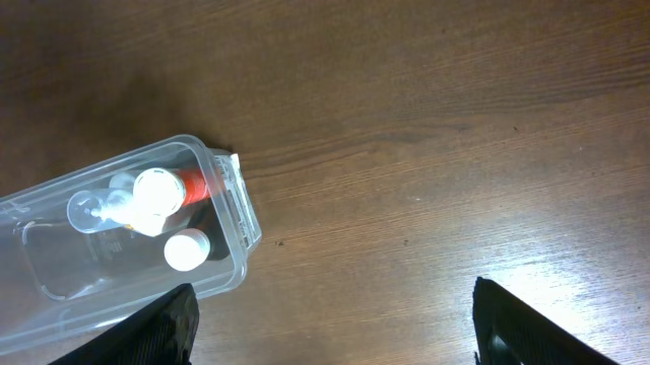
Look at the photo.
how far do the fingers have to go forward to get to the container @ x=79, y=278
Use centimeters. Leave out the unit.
23.5
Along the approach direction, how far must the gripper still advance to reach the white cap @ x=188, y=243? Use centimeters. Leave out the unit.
13.7
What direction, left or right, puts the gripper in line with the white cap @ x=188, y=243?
left
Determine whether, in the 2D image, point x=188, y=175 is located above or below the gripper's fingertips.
above
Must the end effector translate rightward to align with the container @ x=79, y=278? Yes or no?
no
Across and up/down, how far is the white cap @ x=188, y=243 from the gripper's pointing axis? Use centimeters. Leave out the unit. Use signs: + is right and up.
(-10.3, -7.7)
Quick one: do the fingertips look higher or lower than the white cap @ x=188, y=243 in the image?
lower
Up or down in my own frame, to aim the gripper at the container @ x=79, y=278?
down
